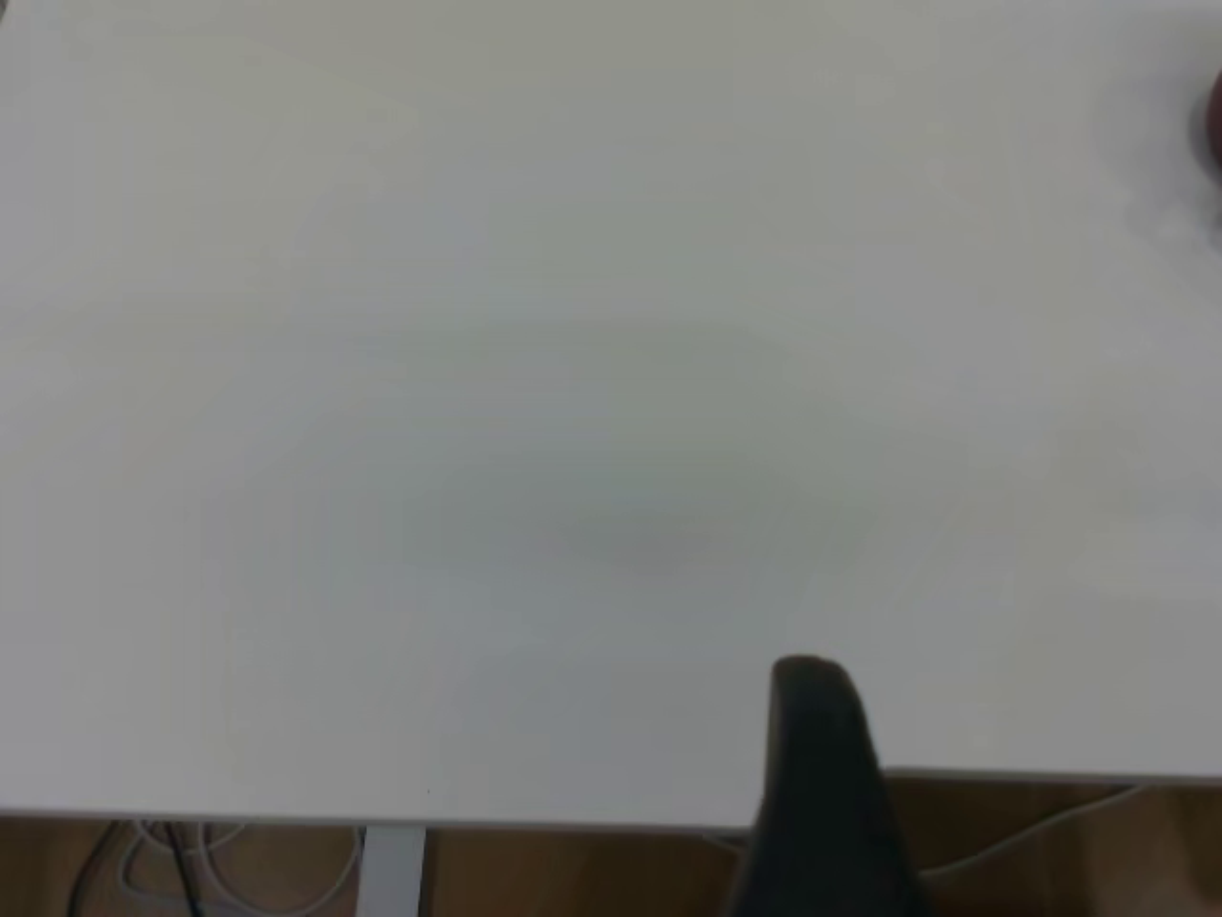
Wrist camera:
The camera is 18.3 inches above the work surface.
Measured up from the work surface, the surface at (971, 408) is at 0.0 inches.
